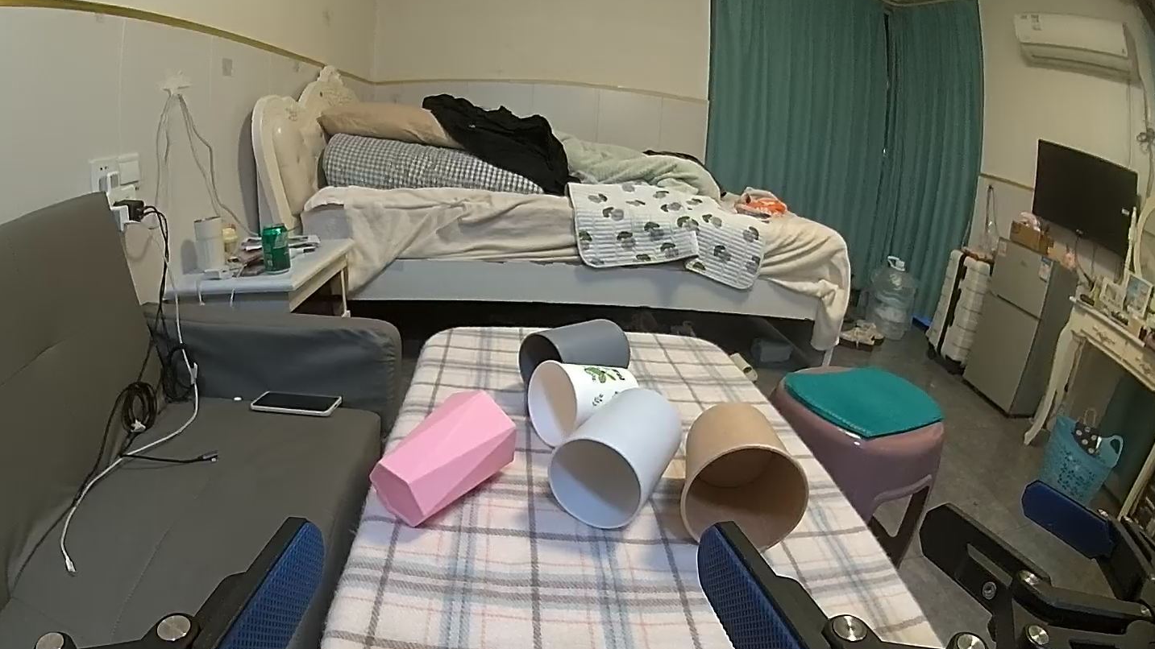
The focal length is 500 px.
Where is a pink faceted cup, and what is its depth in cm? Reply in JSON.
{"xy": [444, 469], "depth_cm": 32.1}
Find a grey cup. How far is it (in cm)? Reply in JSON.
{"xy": [577, 349], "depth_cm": 46.8}
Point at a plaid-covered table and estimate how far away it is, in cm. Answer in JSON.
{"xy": [529, 642], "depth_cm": 24.7}
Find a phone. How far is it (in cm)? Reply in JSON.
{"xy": [297, 403], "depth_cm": 85.0}
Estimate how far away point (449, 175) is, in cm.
158.0
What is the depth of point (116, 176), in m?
0.729
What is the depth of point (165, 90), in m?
0.844
